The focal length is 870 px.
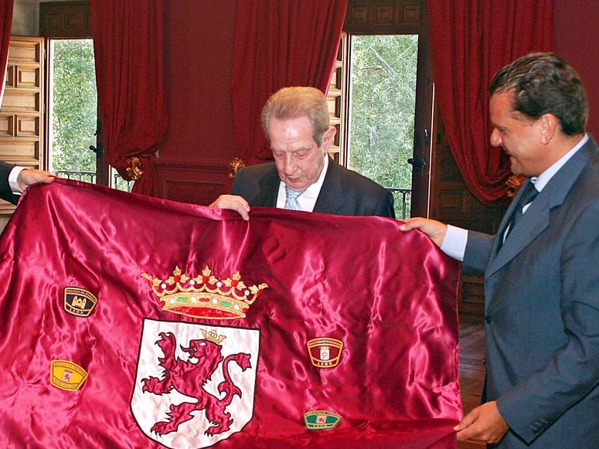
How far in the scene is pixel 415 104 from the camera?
747cm

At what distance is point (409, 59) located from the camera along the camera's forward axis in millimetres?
8028

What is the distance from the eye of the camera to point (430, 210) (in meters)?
7.05

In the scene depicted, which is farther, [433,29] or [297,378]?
[433,29]

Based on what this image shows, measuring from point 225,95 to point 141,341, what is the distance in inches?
190

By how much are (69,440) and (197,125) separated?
5105mm

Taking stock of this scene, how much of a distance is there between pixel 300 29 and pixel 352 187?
3908 mm

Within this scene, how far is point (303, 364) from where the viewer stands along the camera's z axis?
2.50 metres

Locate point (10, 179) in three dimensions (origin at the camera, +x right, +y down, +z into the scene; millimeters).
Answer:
(-964, -150, 2853)

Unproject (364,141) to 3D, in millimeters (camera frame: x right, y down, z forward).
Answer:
(607, -777, 8251)

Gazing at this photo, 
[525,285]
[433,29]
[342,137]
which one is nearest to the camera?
[525,285]

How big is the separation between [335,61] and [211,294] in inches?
171

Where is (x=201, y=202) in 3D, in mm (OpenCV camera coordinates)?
(-809, -185, 7148)

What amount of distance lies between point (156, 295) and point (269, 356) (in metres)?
0.38

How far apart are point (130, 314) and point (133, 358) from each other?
0.46 feet

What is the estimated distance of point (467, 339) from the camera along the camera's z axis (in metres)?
6.38

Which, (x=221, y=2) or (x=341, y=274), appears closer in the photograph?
(x=341, y=274)

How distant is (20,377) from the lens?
240 cm

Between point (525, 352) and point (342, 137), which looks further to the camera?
point (342, 137)

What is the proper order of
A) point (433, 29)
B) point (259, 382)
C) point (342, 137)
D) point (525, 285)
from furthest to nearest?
point (342, 137)
point (433, 29)
point (259, 382)
point (525, 285)

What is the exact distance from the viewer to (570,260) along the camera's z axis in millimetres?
1923

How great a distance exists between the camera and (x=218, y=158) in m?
7.14

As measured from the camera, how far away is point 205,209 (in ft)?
8.70
